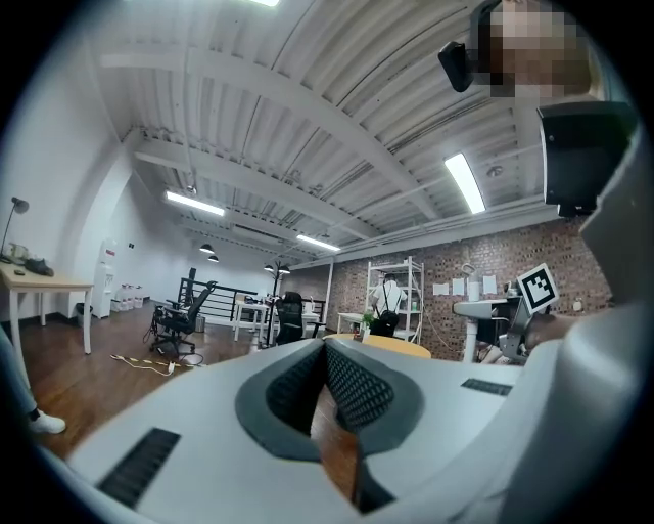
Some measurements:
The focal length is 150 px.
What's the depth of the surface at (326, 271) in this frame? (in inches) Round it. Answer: 279 inches
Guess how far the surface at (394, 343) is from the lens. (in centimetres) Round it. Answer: 170 centimetres
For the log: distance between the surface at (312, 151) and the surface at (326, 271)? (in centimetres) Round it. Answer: 534 centimetres
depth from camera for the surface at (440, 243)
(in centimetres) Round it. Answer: 339 centimetres
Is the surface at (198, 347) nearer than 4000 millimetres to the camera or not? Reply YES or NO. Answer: YES
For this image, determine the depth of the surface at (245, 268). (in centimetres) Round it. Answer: 677 centimetres
